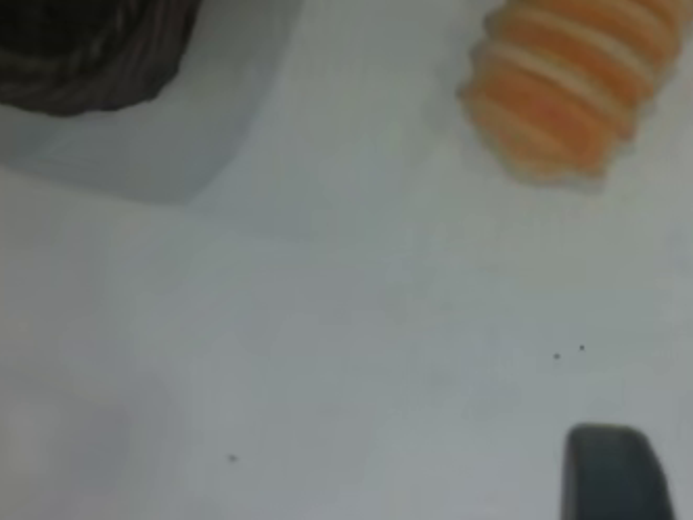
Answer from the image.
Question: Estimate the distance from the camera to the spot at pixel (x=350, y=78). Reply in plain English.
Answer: Its depth is about 45.8cm.

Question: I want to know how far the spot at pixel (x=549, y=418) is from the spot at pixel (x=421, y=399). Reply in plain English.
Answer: Best guess: 4.2cm.

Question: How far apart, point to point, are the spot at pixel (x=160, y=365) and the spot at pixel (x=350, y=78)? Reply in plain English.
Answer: My estimate is 12.2cm.

